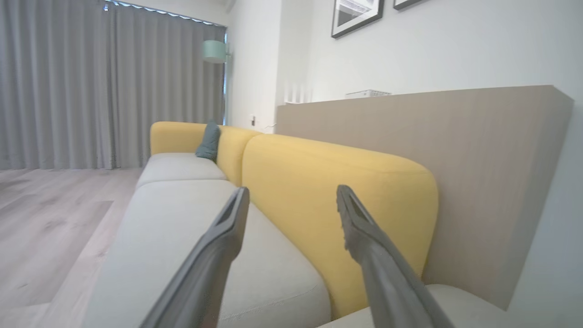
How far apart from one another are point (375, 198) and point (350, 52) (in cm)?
120.6

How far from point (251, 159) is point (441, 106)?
0.970 m

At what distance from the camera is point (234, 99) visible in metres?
2.918

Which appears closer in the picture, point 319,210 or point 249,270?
point 249,270

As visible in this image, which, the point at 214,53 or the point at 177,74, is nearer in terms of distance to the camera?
the point at 214,53

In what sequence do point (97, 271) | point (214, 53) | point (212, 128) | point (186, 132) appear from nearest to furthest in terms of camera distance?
point (97, 271)
point (212, 128)
point (186, 132)
point (214, 53)

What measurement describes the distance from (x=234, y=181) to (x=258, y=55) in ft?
4.162

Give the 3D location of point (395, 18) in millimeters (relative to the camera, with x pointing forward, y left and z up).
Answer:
(1109, -535, 797)

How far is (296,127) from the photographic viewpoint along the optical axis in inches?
59.20

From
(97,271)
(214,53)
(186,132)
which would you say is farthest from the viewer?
(214,53)

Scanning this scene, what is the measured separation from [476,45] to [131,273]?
4.423 feet

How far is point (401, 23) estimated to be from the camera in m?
1.083

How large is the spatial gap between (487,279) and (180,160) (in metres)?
2.094

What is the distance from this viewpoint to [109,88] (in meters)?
2.785

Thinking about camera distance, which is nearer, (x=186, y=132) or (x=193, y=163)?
(x=193, y=163)

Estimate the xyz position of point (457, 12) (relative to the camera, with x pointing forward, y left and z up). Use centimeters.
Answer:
(85.5, -67.5, 65.1)

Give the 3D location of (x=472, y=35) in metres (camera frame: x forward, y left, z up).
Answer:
(0.814, -0.697, 0.533)

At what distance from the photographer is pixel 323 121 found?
123.6 cm

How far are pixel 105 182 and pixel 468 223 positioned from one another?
303.0cm

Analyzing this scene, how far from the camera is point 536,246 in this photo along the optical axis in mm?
661

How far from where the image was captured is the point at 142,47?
2.869 metres

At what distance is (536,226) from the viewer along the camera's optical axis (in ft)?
2.119

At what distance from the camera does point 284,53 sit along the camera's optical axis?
1728 millimetres
